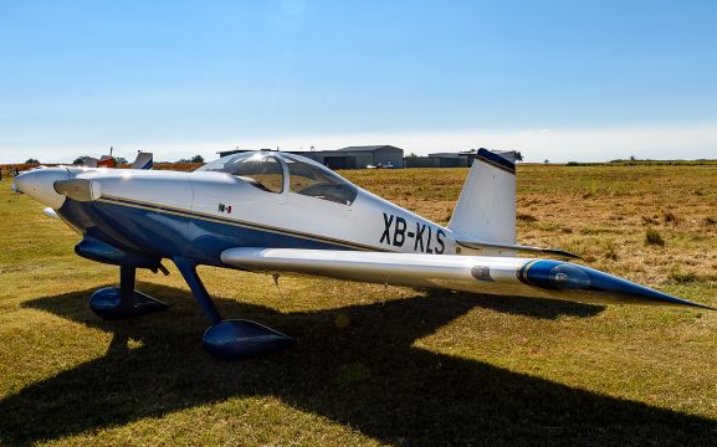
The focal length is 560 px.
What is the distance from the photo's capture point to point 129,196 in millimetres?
5776

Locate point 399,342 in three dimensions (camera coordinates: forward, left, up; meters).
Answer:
(6.45, -0.48, -1.38)

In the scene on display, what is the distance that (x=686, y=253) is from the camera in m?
11.2

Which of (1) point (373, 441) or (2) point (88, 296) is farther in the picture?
(2) point (88, 296)

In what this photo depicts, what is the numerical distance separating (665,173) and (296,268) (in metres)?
54.6

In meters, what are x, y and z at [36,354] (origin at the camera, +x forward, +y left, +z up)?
(5.90, 3.41, -1.39)

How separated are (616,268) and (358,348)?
6147 millimetres

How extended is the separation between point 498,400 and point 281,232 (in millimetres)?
3210

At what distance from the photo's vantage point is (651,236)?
1270 centimetres

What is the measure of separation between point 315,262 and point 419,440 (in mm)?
1981

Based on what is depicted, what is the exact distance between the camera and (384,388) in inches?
198

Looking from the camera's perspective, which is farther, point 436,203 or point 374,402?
point 436,203

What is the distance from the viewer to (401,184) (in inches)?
1696

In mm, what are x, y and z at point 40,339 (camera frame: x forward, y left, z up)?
(6364, 3632, -1327)

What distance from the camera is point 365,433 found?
414cm

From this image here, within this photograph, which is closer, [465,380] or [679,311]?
[465,380]

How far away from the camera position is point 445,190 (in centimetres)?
3466

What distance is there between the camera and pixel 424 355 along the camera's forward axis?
5.92m

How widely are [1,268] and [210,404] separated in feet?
27.9

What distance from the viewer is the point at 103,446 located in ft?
13.2

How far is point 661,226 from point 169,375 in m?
14.6

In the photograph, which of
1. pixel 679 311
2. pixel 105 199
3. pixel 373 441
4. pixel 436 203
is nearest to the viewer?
pixel 373 441

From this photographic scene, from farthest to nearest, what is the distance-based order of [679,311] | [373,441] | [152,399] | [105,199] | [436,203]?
1. [436,203]
2. [679,311]
3. [105,199]
4. [152,399]
5. [373,441]
